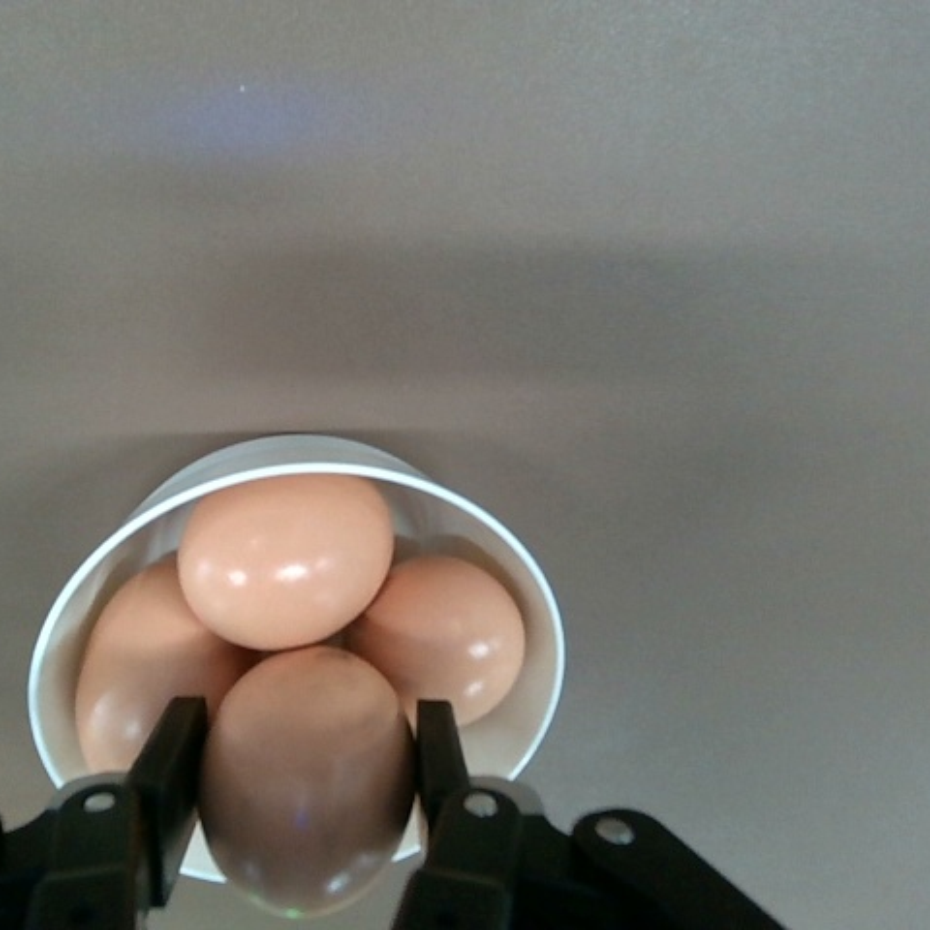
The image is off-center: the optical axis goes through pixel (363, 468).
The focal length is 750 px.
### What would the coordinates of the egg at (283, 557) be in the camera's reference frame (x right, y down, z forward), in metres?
(-0.016, 0.018, 0.149)

